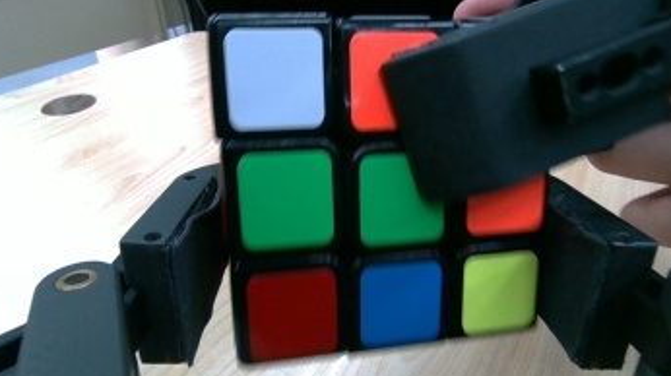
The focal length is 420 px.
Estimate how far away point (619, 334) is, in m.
0.072
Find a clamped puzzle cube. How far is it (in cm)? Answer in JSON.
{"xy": [373, 268], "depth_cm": 7.5}
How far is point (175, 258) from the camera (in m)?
0.070
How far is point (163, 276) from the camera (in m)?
0.070
